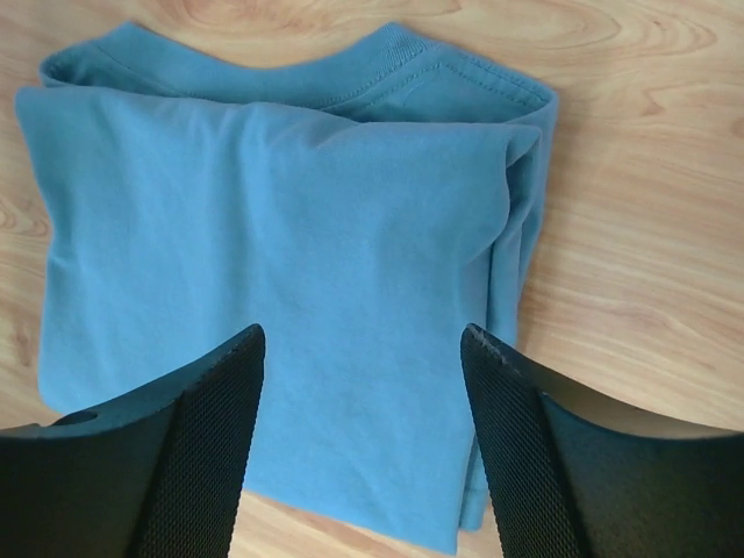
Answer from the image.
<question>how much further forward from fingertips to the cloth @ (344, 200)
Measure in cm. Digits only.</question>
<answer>6.7</answer>
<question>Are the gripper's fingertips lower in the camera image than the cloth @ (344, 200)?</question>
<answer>yes</answer>
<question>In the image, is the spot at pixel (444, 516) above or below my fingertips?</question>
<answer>below</answer>
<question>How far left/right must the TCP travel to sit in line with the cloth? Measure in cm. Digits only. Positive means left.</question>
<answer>0.8</answer>
